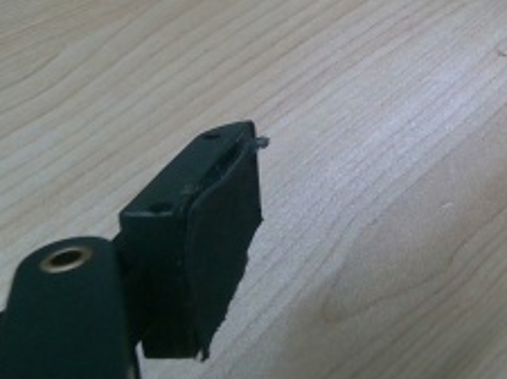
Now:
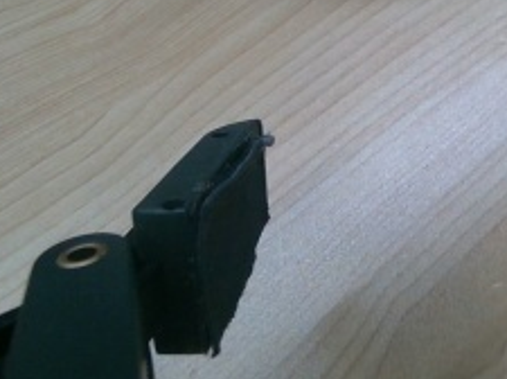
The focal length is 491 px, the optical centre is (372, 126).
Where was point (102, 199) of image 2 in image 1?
[56, 133]
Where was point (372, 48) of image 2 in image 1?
[331, 0]
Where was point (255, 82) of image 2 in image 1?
[215, 27]
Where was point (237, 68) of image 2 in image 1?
[197, 15]
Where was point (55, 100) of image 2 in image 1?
[2, 40]
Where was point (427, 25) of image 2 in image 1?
out of view
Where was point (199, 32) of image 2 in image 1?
out of view
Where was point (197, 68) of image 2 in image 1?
[155, 14]
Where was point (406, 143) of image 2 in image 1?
[363, 84]
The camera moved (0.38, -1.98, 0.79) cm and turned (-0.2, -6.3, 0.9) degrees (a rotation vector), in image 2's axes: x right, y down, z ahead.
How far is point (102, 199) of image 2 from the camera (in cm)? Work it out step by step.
Match in image 1: (56, 133)
Lens distortion: small
Corrected for the turn = (56, 133) rotated by (0.2, 6.3, -0.9) degrees = (128, 135)
Disparity in y = 135 - 199 = -64 px
Pixels from centre = 135 - 126 = 9 px
Depth = (focal length · move down - pixels from centre · move ahead) / disparity = (491 · (-1.98) - 9 · 0.79) / (-64) = (-972.18 - 7.11) / (-64) = -979.29 / (-64) = 15.3 cm
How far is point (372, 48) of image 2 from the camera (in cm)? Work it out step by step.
Match in image 1: (331, 0)
Lens distortion: small
Corrected for the turn = (331, 0) rotated by (0.2, 6.3, -0.9) degrees = (383, -1)
Disparity in y = -1 - 48 = -49 px
Pixels from centre = -1 - 126 = -127 px
Depth = (focal length · move down - pixels from centre · move ahead) / disparity = (491 · (-1.98) - (-127) · 0.79) / (-49) = (-972.18 - (-100.33)) / (-49) = -871.85 / (-49) = 17.8 cm
